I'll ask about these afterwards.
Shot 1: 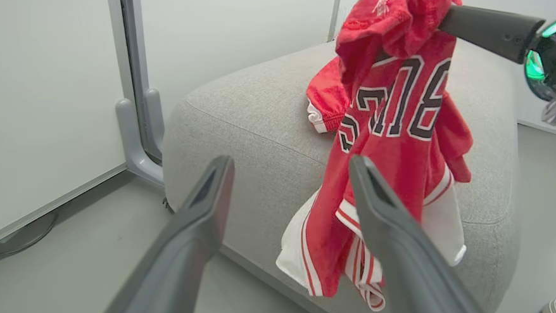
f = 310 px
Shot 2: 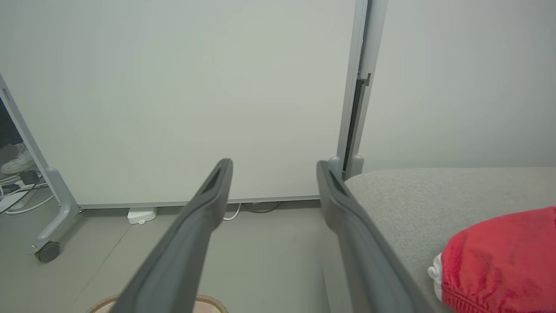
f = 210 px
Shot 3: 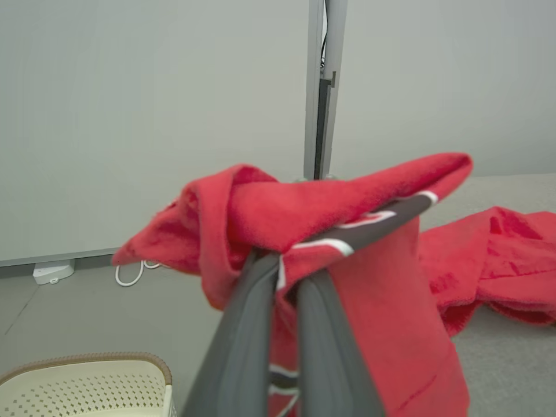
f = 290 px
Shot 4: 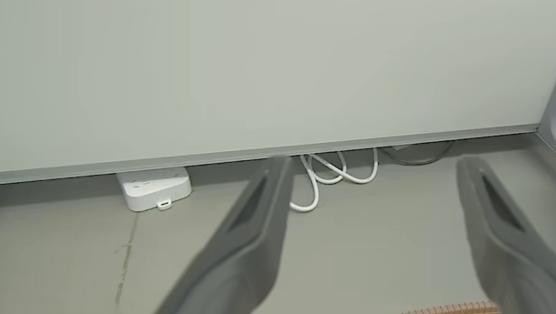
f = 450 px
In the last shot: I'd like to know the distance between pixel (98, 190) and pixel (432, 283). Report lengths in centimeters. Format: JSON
{"answer_cm": 53.6}
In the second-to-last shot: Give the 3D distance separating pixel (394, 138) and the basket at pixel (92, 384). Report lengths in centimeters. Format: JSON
{"answer_cm": 82.3}
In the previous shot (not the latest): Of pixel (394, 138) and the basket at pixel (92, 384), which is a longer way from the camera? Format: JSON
{"answer": "pixel (394, 138)"}
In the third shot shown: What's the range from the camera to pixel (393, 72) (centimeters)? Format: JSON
{"answer_cm": 63.3}
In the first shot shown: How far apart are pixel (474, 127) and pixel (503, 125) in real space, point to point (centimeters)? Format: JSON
{"answer_cm": 9.2}
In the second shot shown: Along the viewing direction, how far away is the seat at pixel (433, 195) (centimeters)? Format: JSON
{"answer_cm": 34.5}
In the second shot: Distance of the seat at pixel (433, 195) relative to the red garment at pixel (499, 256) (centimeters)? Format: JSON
{"answer_cm": 17.6}
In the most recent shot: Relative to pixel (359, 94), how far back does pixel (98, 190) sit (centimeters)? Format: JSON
{"answer_cm": 10.2}
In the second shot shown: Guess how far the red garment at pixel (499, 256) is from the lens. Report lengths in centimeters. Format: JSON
{"answer_cm": 18.0}
